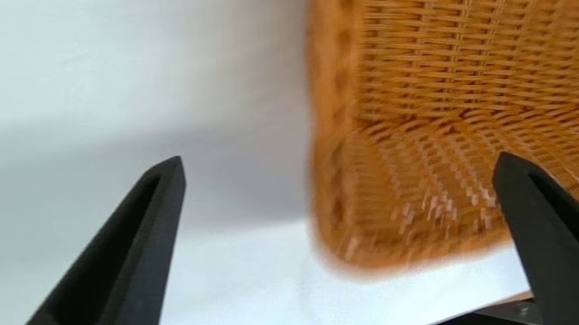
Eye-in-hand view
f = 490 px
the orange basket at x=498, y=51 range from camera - 0.278 m
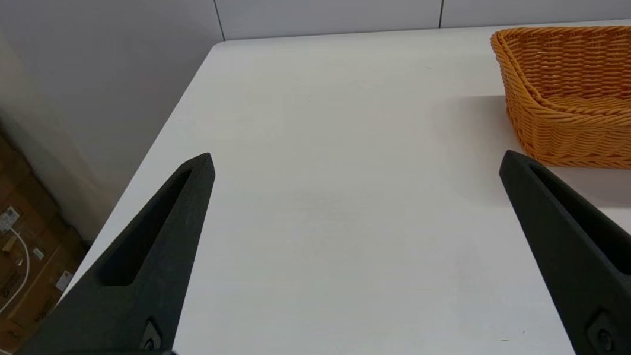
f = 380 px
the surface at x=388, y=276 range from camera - 0.316 m
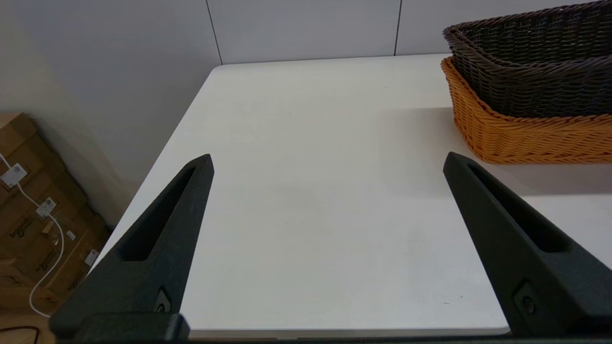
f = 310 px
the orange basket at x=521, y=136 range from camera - 0.347 m
